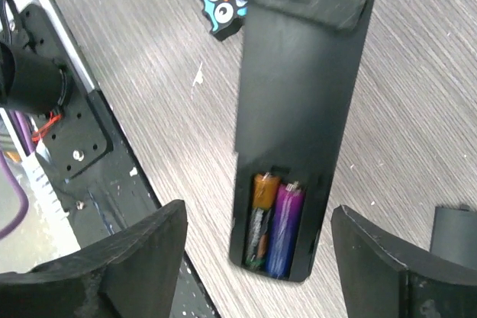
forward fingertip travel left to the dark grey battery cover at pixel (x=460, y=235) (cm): 3.9
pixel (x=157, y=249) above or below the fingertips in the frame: below
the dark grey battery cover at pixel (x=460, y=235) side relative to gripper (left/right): right
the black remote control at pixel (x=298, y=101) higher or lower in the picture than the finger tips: higher
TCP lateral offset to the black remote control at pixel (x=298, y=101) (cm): right: 1.4
